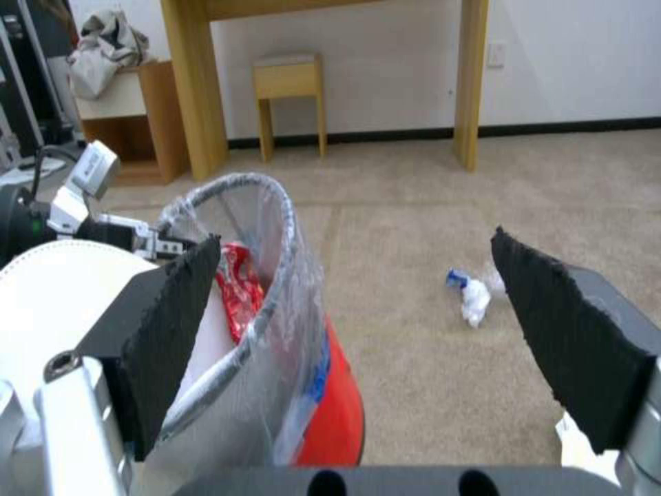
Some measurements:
Prompt: How far from the camera would you say pixel 354,83 is?
A) 1.96 m
B) 1.12 m
Response: A

Prompt: For pixel 589,337 and pixel 505,48, which is farther from the camera?
A) pixel 589,337
B) pixel 505,48
Response: B

Prompt: Of the two, pixel 155,237 and pixel 405,34, which one is farther back?
A) pixel 155,237
B) pixel 405,34
Response: B

Prompt: Please determine how far apart pixel 405,34 and pixel 155,237 are.
A) 1.81 m
B) 1.25 m
Response: A

Prompt: What is the depth value of pixel 60,71?
A) 5.26 m
B) 1.79 m
C) 3.67 m
D) 2.56 m
Response: D

Prompt: How far from the camera would you say pixel 566,187 is?
A) 2.63 m
B) 1.33 m
Response: B

Prompt: What's the distance between pixel 60,71 and pixel 589,337?
A) 13.96 m
B) 6.92 m
C) 3.43 m
D) 1.70 m
Response: C

